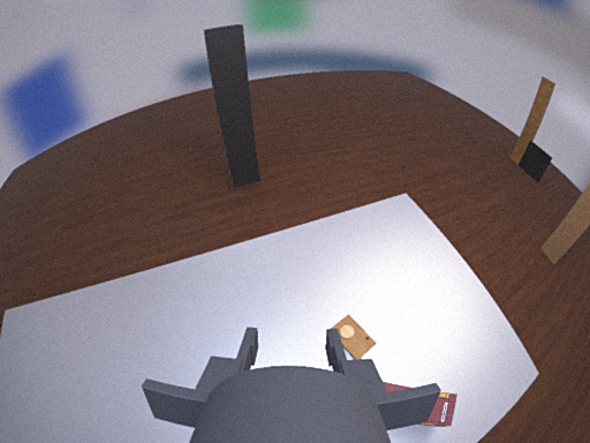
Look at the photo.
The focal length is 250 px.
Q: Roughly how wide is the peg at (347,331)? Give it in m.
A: 0.026
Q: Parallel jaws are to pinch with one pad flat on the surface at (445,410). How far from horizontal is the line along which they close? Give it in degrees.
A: 90
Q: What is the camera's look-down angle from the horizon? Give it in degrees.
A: 47
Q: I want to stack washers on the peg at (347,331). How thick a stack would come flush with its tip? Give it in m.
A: 0.006
